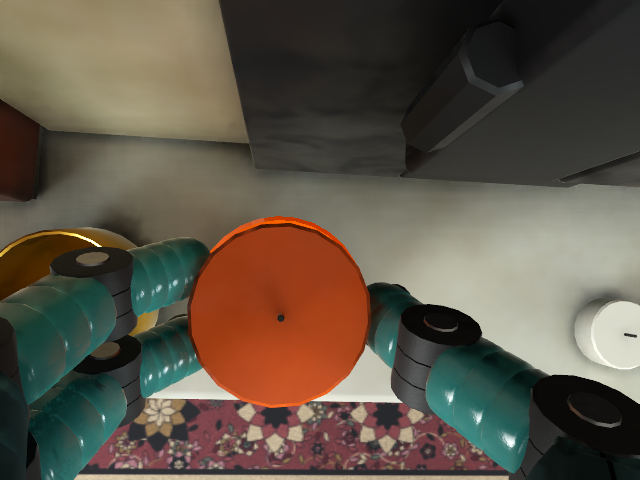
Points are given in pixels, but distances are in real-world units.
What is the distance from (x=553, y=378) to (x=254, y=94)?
0.114 m

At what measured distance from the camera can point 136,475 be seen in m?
0.589

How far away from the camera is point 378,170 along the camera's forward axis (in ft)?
0.792

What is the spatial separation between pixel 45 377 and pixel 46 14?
10.9cm

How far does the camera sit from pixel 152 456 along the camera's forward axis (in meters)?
0.593

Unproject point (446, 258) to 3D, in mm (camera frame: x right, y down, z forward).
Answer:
(72, 10, 262)

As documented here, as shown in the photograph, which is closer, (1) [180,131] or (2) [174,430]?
(1) [180,131]

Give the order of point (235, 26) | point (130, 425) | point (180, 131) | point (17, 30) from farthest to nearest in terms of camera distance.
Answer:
point (130, 425) > point (180, 131) > point (17, 30) > point (235, 26)

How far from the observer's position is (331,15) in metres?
0.101

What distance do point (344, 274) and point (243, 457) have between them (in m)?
0.573

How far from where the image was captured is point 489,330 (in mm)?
261

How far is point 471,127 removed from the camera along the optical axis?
104 mm

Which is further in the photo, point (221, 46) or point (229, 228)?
point (229, 228)

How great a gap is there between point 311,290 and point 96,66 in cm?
12.1

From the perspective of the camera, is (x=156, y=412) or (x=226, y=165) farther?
(x=156, y=412)

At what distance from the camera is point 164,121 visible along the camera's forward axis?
8.78 inches

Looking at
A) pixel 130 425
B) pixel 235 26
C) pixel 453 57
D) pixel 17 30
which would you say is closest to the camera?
pixel 453 57

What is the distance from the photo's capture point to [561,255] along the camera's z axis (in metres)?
0.268

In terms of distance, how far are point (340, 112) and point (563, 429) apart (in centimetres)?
11.7

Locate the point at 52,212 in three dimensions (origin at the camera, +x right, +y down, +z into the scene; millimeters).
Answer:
(-141, -15, 244)

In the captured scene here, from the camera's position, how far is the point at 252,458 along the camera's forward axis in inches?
23.77

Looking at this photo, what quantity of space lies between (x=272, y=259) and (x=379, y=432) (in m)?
0.578

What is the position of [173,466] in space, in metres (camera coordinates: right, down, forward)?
(-0.188, 0.291, 0.594)
